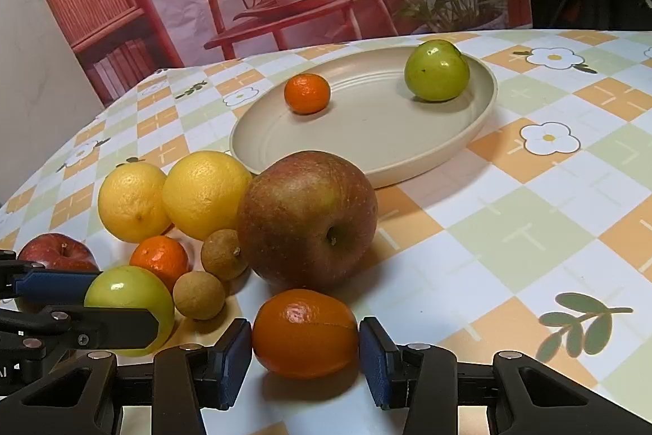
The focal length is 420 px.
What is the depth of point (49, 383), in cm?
7.2
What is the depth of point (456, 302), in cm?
17.6
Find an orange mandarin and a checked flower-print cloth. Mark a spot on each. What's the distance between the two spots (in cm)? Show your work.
Orange mandarin: at (305, 332), depth: about 13.6 cm
Checked flower-print cloth: at (605, 203), depth: about 18.2 cm
Gap across the image: about 16.7 cm
Depth gap = 18.2 - 13.6 = 4.6 cm
Straight-line distance = sqrt(gap across the image^2 + depth gap^2) = sqrt(16.7^2 + 4.6^2) = 17.3 cm
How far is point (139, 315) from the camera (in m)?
0.177
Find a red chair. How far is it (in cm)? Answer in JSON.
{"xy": [302, 9], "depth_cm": 89.5}
